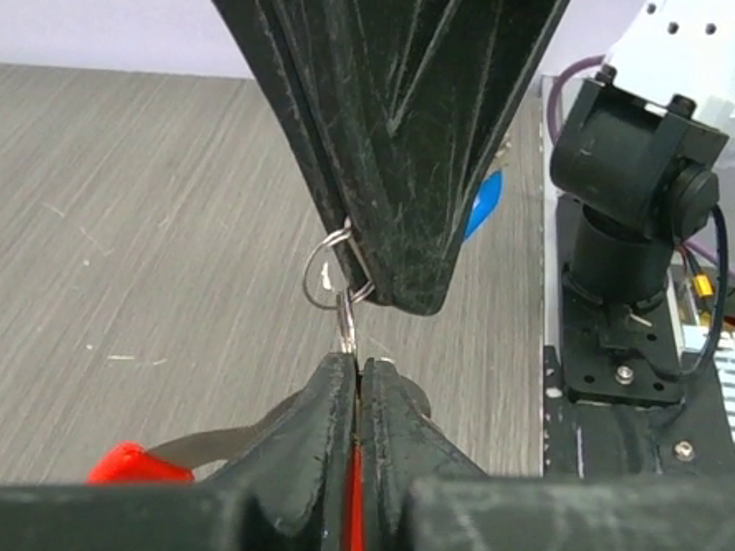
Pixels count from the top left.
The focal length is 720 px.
viewer distance to the spot at pixel [563, 260] (centimeters) ... 50.7
the spot at pixel [649, 257] camera range (centimeters) ... 43.8
the spot at pixel [518, 349] depth (centimeters) ... 45.7
